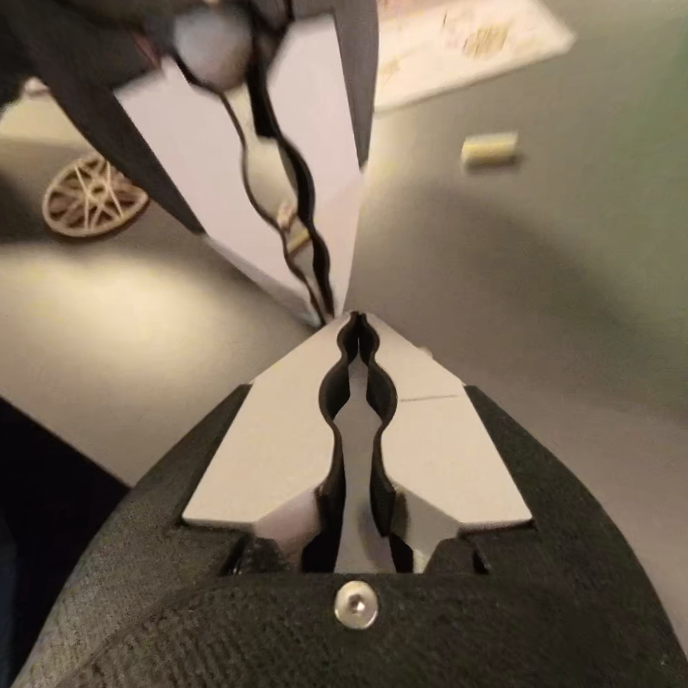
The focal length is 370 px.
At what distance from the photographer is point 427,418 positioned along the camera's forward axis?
0.09m

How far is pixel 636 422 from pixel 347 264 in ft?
0.43

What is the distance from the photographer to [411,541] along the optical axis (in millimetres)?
72

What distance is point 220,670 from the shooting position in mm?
44

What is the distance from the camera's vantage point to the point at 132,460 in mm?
160

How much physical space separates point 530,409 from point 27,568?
0.992 feet

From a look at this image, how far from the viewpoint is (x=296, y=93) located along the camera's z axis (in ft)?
0.37

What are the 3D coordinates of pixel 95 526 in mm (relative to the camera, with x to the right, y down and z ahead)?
(-167, 124, 255)

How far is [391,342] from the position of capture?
0.371 feet

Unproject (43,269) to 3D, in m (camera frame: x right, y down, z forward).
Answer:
(-0.165, -0.041, 0.212)

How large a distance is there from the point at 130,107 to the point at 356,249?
11.2cm

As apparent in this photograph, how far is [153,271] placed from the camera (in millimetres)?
203

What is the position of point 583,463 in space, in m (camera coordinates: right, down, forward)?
(0.094, 0.047, 0.138)

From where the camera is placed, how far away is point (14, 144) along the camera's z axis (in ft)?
0.87

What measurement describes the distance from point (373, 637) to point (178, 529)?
0.123 feet

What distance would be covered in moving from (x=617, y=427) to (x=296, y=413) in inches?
5.27

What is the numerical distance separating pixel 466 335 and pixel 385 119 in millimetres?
155

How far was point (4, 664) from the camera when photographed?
0.20 meters
